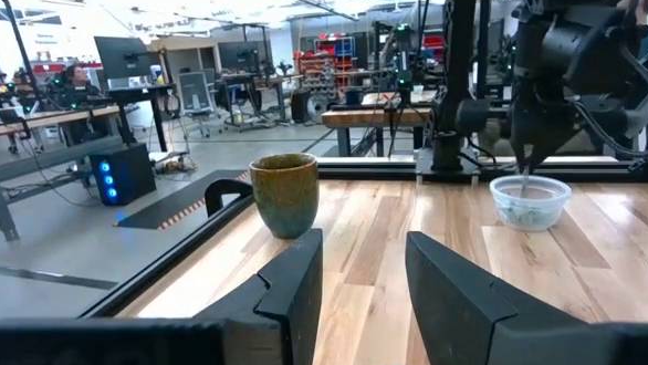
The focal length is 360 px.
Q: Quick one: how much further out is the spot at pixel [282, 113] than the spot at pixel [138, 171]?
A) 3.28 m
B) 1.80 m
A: B
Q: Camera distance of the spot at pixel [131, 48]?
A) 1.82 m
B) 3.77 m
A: B
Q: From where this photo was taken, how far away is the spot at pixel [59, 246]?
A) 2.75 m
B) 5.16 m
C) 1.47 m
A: A
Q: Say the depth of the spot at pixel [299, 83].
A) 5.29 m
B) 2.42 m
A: A
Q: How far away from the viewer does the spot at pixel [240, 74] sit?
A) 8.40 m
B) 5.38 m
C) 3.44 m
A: B
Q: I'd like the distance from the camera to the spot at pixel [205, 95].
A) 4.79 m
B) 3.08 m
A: A
